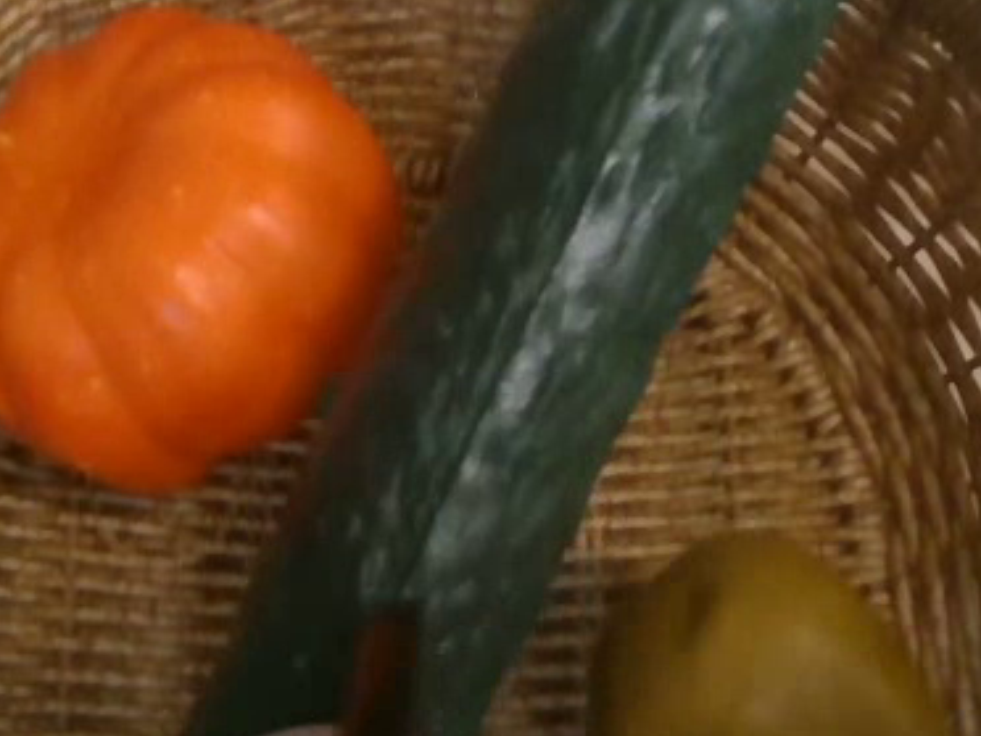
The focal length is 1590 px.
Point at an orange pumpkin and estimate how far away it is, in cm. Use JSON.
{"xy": [156, 241], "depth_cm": 23.6}
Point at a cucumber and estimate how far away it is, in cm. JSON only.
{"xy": [592, 270], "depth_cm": 21.0}
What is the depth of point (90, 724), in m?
0.279
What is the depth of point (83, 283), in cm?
23.9
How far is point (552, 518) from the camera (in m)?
0.212
